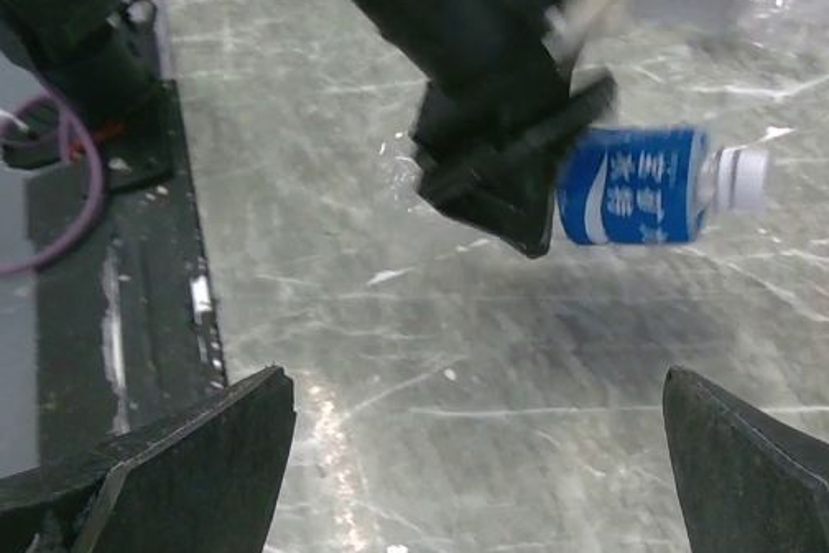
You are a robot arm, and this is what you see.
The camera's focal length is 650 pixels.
What's the grasp width for the cap located at <741, 167>? Use a full sentence.
Answer: To grasp the cap located at <741, 167>, the gripper must open about 23 millimetres.
How far from the cap located at <741, 167> is the blue label located at <627, 183>? Use a full sentence.
Answer: The distance of the blue label located at <627, 183> from the cap located at <741, 167> is about 54 millimetres.
How far from the camera would you say the blue label located at <627, 183> is? Use a full sentence.
Answer: The camera is separated from the blue label located at <627, 183> by 316 millimetres.
what is distance of the cap located at <741, 167> to the camera
Use a full sentence.
Answer: In camera coordinates, the cap located at <741, 167> has a depth of 308 millimetres.
